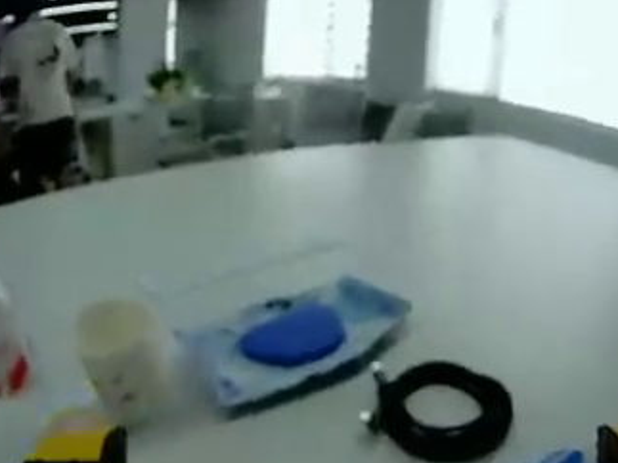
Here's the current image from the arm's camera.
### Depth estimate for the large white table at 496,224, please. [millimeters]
Approximately 681 millimeters.

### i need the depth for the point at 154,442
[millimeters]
Estimated at 254 millimeters.

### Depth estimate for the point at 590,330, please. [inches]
Approximately 14.8 inches.

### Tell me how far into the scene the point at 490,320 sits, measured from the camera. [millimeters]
404 millimeters or so.

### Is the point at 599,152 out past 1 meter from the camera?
Yep

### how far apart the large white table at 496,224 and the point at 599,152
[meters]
I'd say 1.785 meters.

